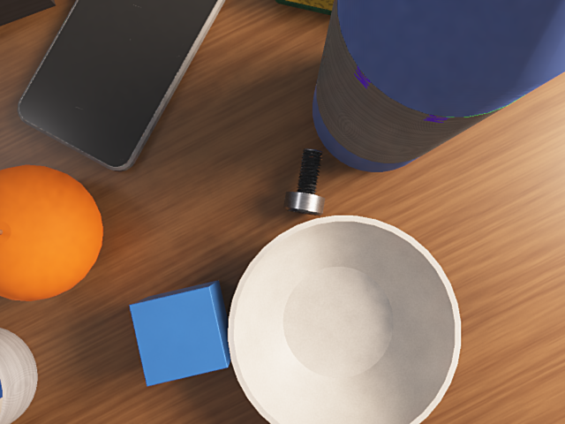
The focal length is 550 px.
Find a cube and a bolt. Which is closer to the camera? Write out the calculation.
Cube: pixel (182, 333), depth ≈ 28.1 cm
Bolt: pixel (306, 186), depth ≈ 31.0 cm
Compare the depths: 28.1 < 31.0
Answer: cube
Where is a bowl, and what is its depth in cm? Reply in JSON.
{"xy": [344, 326], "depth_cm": 31.9}
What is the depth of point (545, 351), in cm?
32.2
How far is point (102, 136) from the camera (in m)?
0.319
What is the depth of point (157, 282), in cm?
32.4
